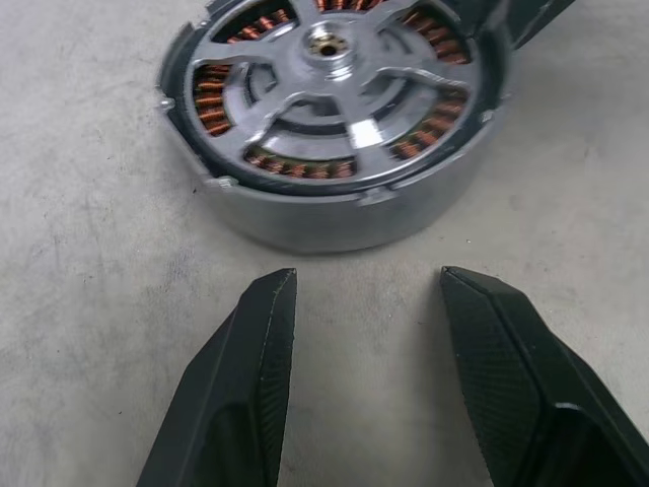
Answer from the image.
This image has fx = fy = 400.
### Please determine how far apart the surface at [310, 118] and the spoked rotor @ [331, 92] are. [millimetres] No need to be exact.
8

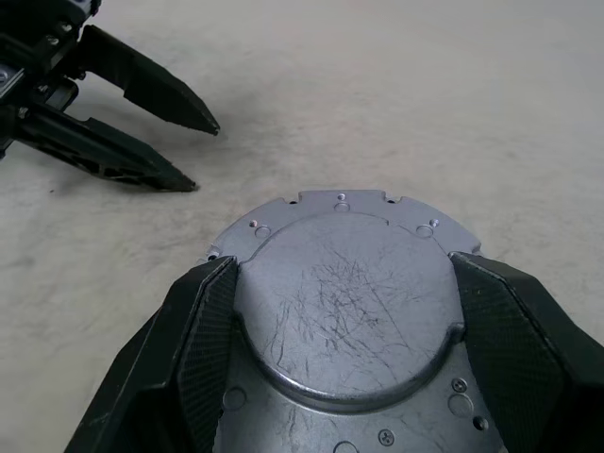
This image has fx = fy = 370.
### Please determine how far apart the motor housing @ [344, 303] and the surface at [444, 279] are. [millimetres] No need to be exact.
27

